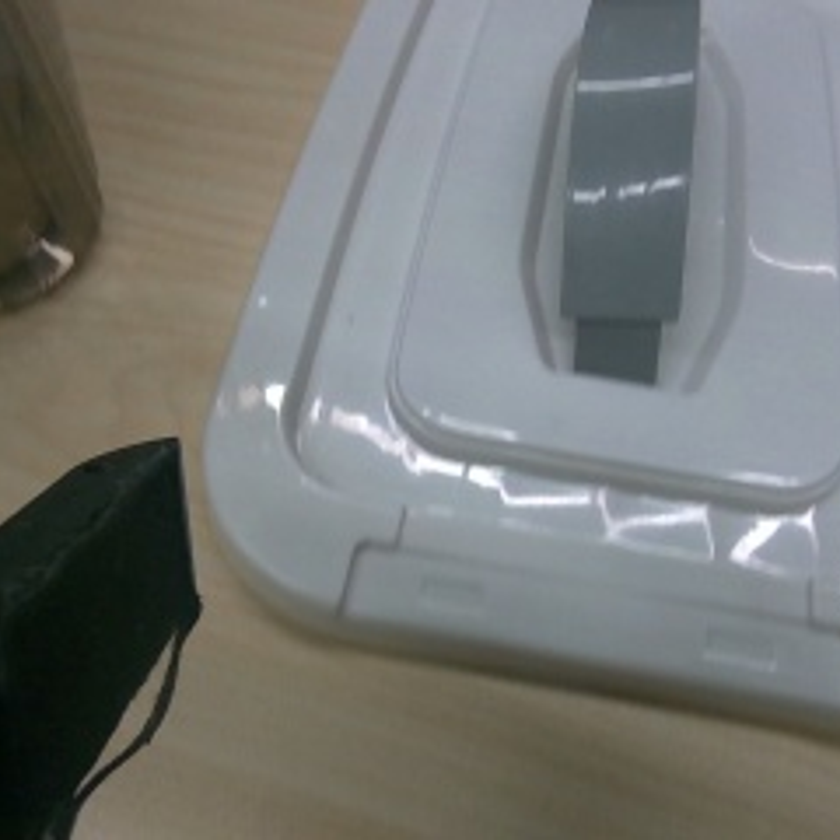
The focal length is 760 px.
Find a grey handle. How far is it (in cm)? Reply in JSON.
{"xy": [624, 173], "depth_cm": 15.4}
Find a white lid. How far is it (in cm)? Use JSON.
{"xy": [624, 351], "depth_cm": 16.3}
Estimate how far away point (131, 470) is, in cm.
8.1
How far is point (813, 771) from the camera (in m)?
0.138
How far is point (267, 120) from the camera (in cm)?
21.7
